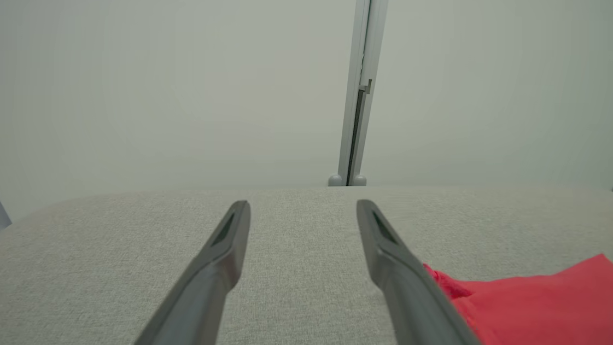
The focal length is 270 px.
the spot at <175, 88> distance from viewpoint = 25 in
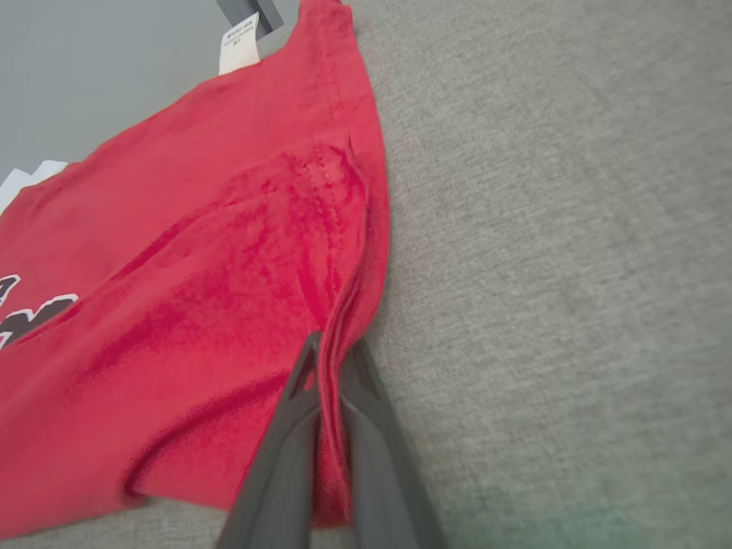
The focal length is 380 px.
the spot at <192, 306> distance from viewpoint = 4 in
